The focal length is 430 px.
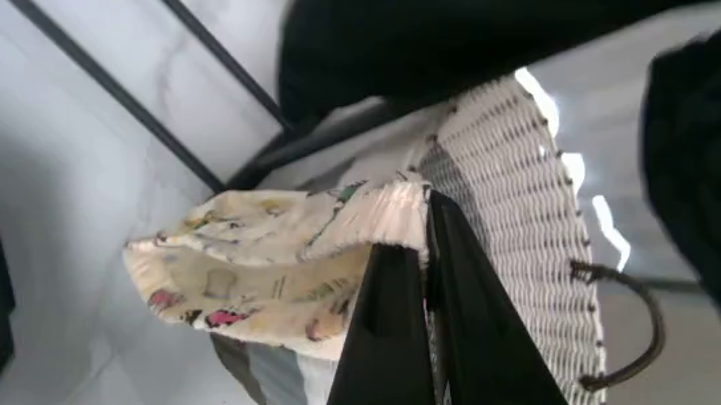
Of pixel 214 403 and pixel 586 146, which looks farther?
pixel 586 146

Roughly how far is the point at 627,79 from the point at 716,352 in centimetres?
68.7

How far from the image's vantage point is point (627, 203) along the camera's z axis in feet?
4.172

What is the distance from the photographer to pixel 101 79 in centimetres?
61.4

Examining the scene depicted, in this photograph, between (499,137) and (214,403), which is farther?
(214,403)

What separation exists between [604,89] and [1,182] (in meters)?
1.188

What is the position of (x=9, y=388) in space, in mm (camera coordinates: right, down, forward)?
(-431, 230, 542)

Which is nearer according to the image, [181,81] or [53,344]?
[53,344]

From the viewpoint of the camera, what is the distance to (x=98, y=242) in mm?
601

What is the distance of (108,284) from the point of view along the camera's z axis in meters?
0.604

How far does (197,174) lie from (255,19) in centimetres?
28.8

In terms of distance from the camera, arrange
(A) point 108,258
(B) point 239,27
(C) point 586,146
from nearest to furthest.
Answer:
(A) point 108,258
(B) point 239,27
(C) point 586,146

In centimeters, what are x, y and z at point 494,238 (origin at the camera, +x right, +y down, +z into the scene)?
(18.5, 4.9, 58.5)

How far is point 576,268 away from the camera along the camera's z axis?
1.605 ft

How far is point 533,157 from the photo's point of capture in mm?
490

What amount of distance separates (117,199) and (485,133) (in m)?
0.505

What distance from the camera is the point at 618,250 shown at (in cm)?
140.8

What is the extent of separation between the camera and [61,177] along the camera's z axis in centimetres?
58.3

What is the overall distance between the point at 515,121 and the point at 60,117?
0.579m

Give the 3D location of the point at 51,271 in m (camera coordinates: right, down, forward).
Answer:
(-0.400, 0.090, 0.572)

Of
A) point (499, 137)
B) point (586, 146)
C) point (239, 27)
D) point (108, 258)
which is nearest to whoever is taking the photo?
point (499, 137)

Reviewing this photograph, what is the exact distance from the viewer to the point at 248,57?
2.421 ft

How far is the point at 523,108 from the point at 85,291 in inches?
23.69
